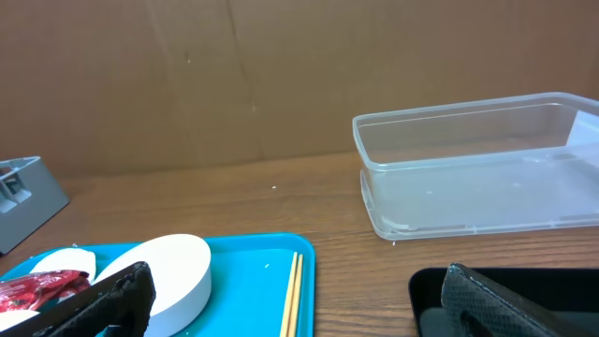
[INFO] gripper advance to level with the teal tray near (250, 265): 21.0 cm.
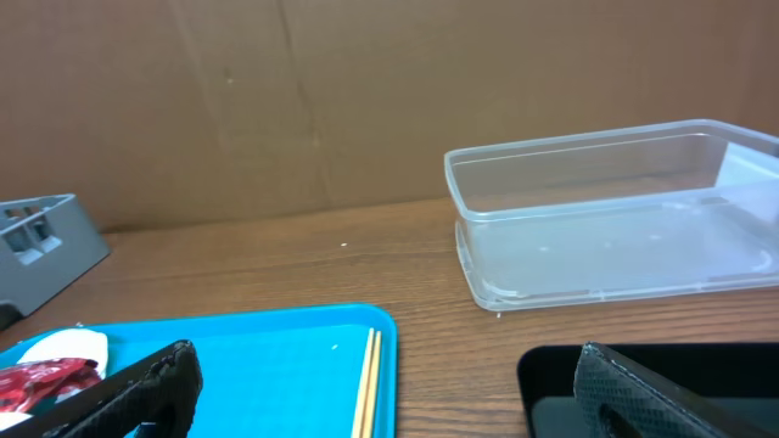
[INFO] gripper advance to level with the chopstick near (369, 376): 16.5 cm.
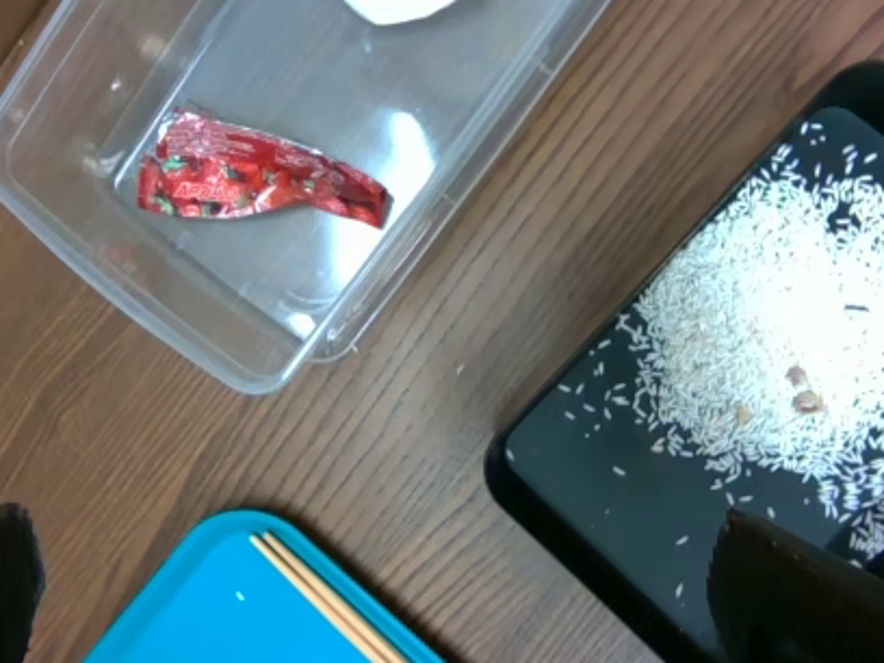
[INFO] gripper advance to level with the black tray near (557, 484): 22.1 cm.
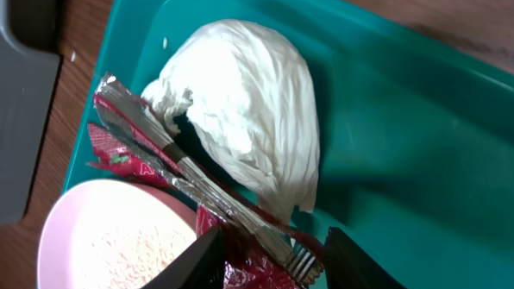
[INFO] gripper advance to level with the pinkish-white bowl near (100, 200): 6.9 cm.
